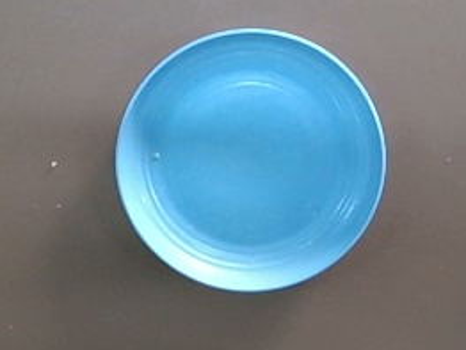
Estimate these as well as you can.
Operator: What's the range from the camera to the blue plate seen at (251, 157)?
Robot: Approx. 52.7 cm.
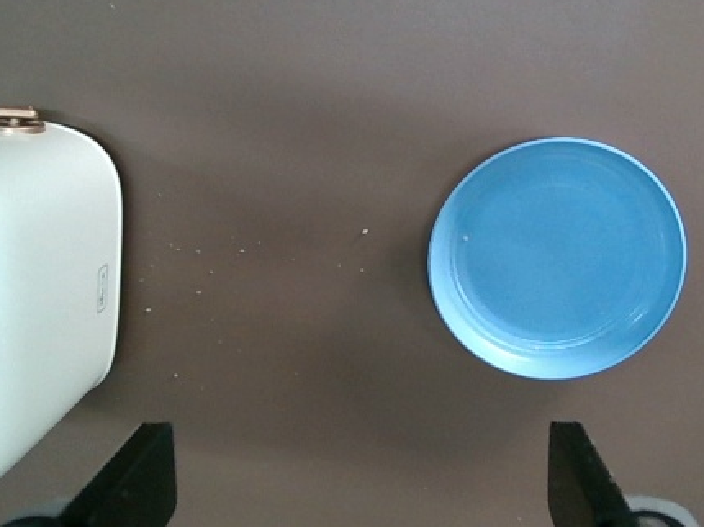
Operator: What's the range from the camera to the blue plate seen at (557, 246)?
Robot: Approx. 50.7 cm.
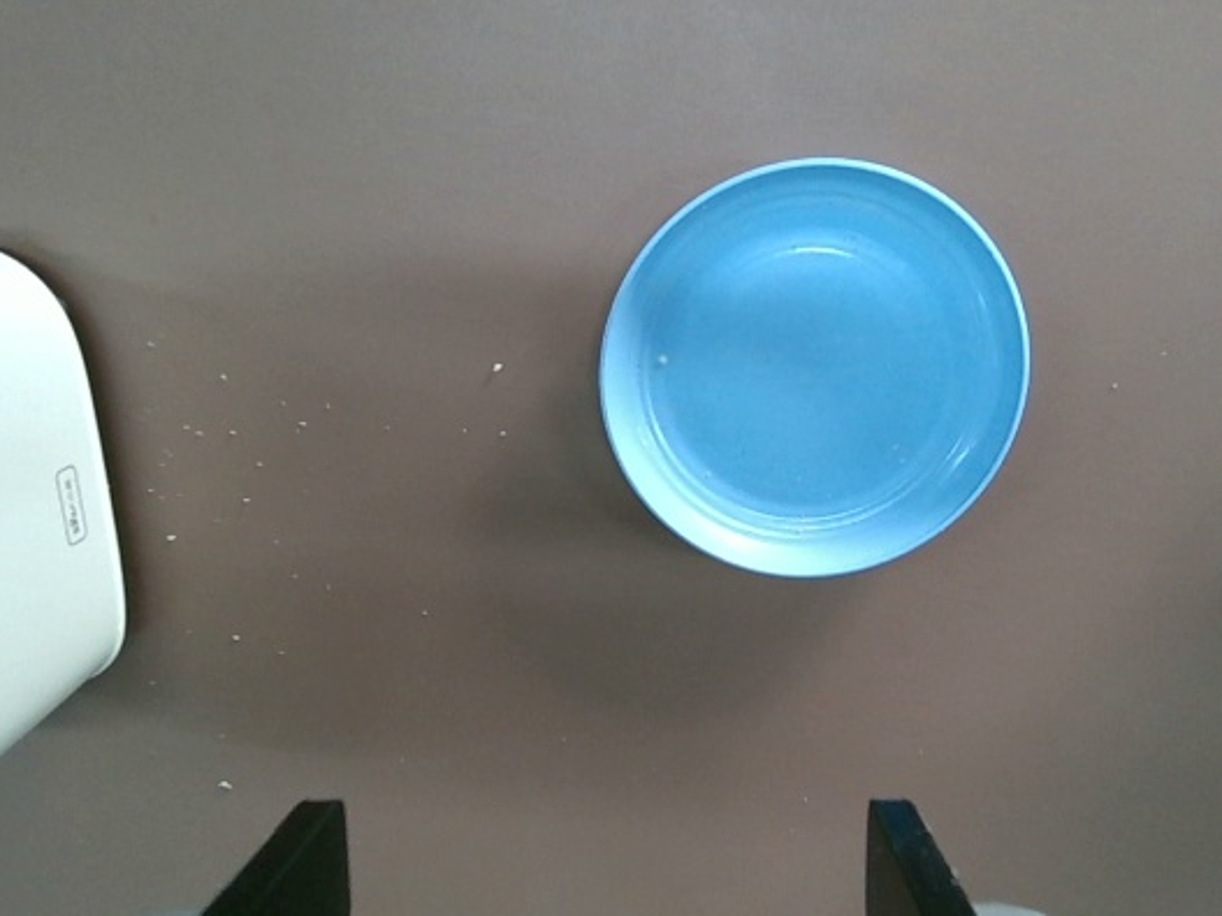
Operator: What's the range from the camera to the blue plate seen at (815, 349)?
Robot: Approx. 43.1 cm.
